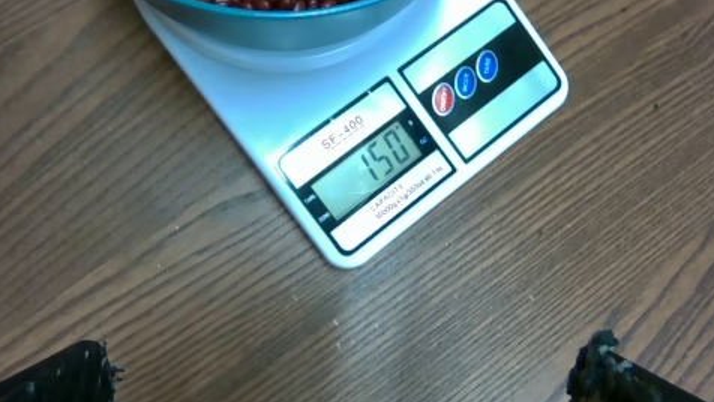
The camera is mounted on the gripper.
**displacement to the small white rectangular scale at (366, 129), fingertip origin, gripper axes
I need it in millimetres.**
8 millimeters right, 1 millimeter up, 147 millimeters forward.

